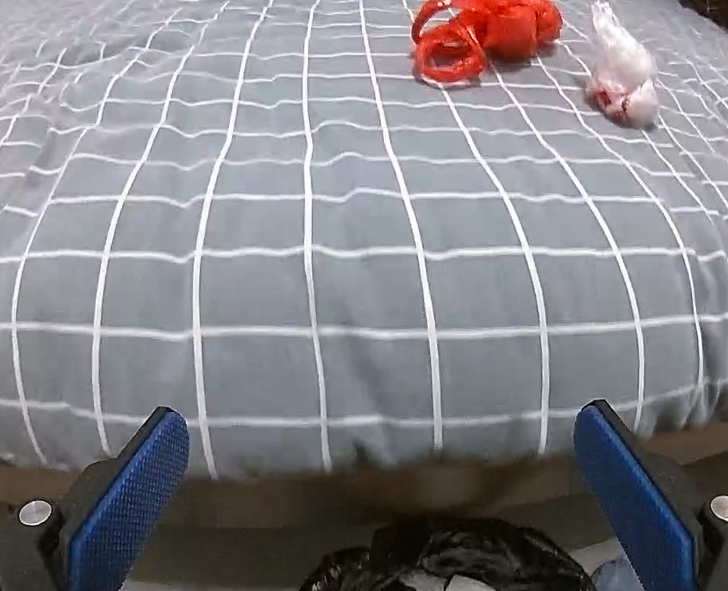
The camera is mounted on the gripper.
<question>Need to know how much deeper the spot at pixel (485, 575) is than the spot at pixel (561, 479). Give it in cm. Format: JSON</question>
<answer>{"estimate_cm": 10.7}</answer>
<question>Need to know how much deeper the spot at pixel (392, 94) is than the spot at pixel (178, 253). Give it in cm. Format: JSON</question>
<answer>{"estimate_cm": 10.8}</answer>
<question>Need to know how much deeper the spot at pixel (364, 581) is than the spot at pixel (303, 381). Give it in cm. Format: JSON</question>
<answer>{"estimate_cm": 18.7}</answer>
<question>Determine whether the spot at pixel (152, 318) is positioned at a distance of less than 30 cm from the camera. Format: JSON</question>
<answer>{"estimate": true}</answer>
